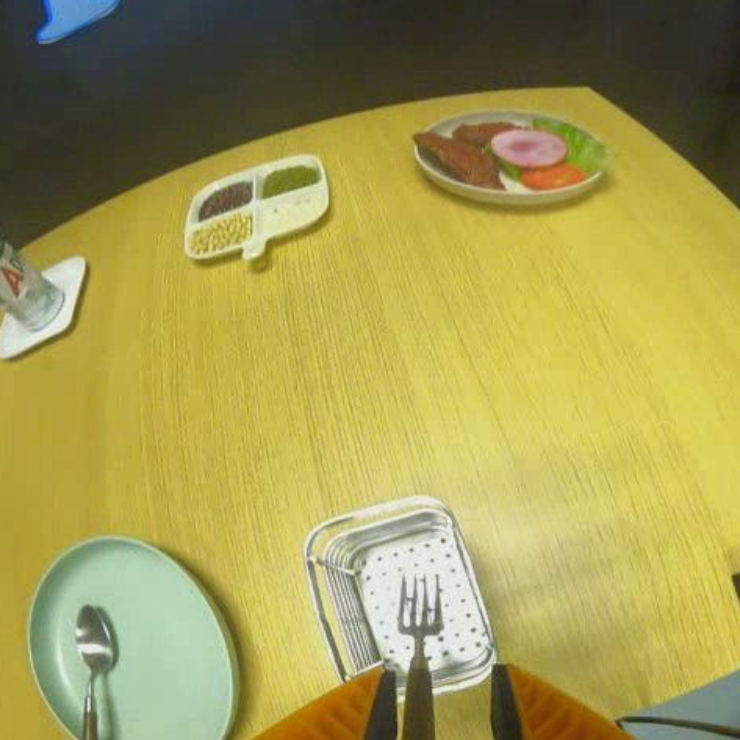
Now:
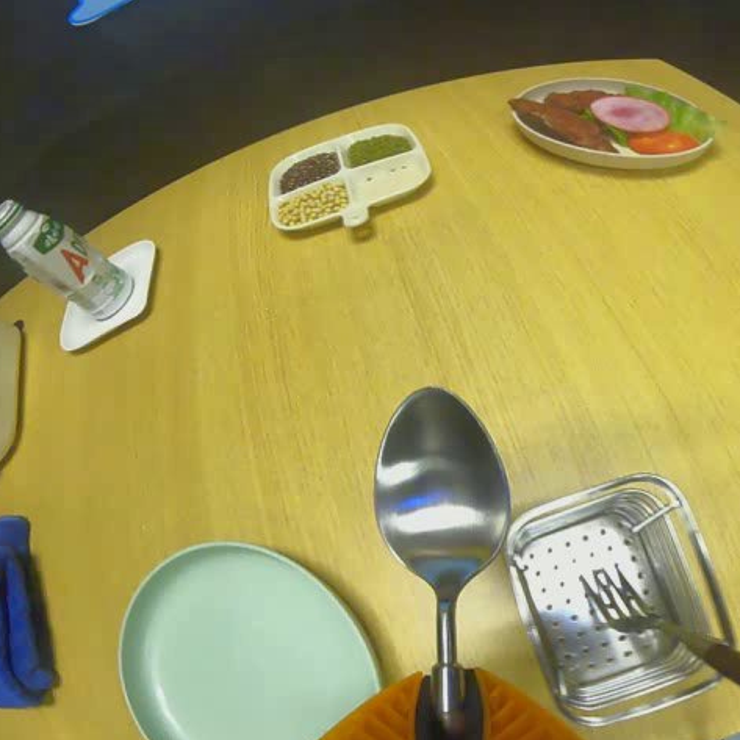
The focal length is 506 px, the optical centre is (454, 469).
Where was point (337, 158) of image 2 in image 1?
[252, 188]
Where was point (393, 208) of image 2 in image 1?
[290, 241]
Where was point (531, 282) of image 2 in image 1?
[394, 317]
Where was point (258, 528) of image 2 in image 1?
[146, 526]
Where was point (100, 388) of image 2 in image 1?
[26, 395]
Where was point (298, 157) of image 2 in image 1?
[219, 184]
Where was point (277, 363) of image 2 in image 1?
[172, 382]
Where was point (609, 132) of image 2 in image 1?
[502, 167]
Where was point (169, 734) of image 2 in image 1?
[71, 710]
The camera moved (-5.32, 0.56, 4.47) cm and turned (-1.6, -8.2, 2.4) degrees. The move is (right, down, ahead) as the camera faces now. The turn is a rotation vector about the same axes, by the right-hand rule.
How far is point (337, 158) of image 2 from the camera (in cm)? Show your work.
In image 1: (252, 188)
Lens distortion: too large to triangulate
Depth by eye ≈ 40.7 cm
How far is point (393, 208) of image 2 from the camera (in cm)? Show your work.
In image 1: (290, 241)
Lens distortion: too large to triangulate
Depth by eye ≈ 38.0 cm
